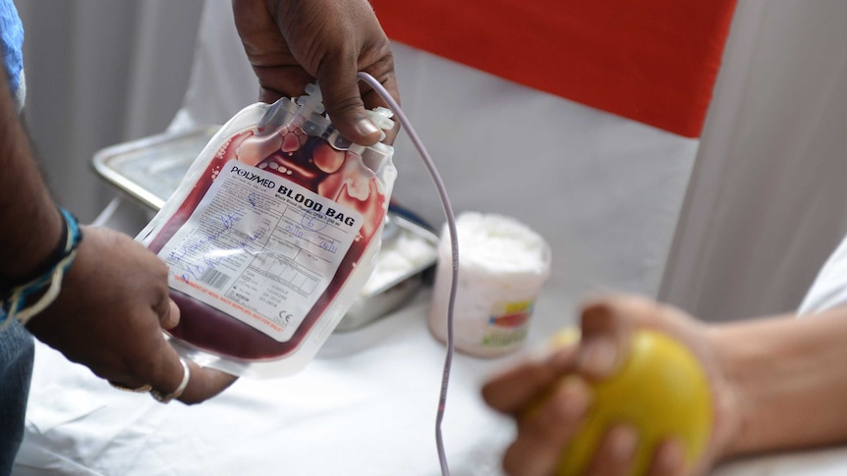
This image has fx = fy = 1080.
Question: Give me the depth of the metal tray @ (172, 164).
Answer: about 93.0 centimeters

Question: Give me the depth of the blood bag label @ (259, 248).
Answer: about 60.7 centimeters

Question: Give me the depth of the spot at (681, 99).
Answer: about 82.6 centimeters

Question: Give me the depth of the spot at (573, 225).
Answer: about 92.1 centimeters

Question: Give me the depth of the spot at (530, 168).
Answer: about 92.0 centimeters

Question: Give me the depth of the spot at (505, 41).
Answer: about 86.7 centimeters

